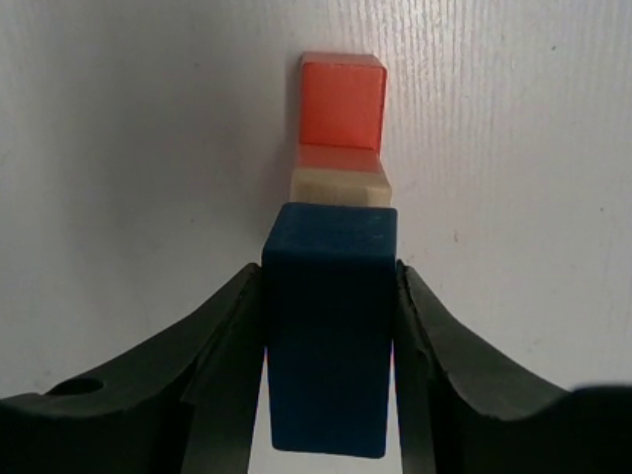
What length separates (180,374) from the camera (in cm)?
8.2

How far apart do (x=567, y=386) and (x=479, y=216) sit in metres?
0.112

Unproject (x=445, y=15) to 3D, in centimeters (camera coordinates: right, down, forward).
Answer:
(5.1, -8.6, 22.5)

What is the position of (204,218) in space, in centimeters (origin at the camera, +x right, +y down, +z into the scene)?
(-4.7, -0.8, 25.7)

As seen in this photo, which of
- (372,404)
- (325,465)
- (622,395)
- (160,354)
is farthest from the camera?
(325,465)

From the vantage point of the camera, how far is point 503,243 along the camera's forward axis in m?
0.268

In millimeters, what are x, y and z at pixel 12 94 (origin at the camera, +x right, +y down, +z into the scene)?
(-117, -55, 234)

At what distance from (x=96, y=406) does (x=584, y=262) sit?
0.256m

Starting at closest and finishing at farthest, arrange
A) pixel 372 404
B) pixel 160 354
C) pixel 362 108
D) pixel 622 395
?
1. pixel 622 395
2. pixel 160 354
3. pixel 372 404
4. pixel 362 108

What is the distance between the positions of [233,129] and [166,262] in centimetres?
6.7

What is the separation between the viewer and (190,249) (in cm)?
26.3

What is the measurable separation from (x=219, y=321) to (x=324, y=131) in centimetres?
12.2

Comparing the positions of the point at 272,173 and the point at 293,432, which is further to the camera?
the point at 272,173

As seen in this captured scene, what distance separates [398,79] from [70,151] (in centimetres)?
13.5

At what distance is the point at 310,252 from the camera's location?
0.137 metres

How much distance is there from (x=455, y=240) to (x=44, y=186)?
176 millimetres

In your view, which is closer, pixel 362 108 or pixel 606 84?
pixel 362 108

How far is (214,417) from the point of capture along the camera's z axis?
0.093 meters

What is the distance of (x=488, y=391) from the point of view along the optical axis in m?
0.073

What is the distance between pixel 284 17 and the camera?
0.736 ft

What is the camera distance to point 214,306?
11.2cm

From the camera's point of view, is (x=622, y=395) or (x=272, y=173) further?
(x=272, y=173)

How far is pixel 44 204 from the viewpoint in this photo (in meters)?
0.253
